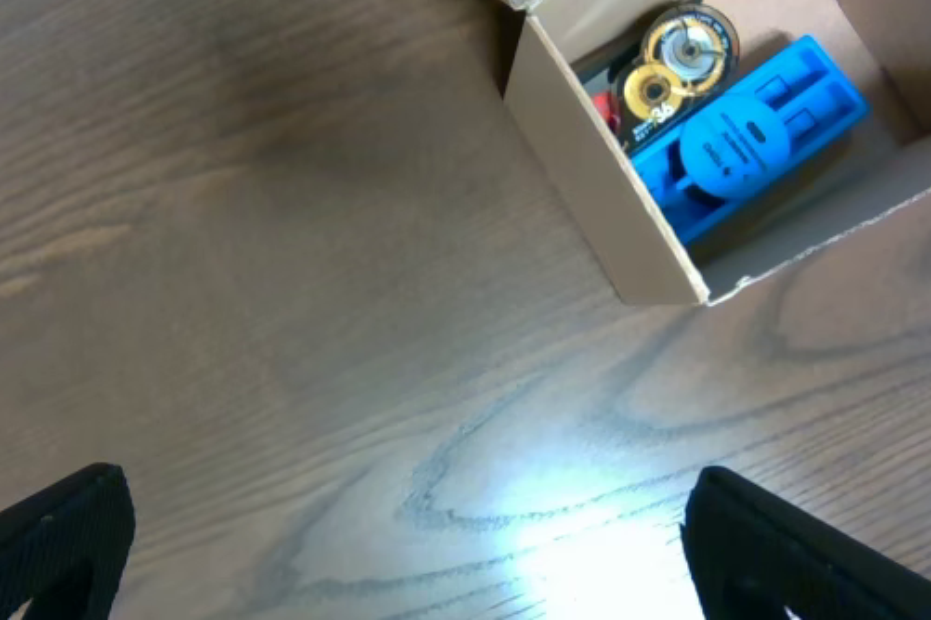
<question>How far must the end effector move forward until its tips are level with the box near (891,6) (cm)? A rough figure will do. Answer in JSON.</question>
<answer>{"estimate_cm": 26}</answer>
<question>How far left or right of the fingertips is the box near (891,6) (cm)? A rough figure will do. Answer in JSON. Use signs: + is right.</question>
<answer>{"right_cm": 25}</answer>
